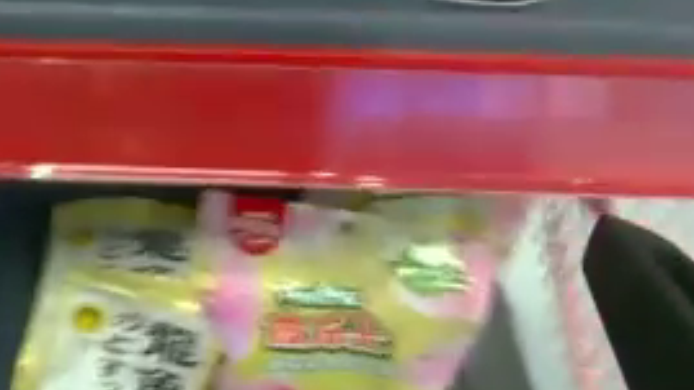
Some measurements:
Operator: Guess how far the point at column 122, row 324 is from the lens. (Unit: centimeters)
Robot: 61.2 cm
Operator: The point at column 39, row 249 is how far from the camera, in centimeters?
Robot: 67.4 cm
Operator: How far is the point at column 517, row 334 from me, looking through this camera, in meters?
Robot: 1.253 m
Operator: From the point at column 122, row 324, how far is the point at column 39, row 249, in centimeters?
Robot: 11.9 cm
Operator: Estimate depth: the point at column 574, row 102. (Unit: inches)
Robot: 10.0 in
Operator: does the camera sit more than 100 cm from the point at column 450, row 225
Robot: no
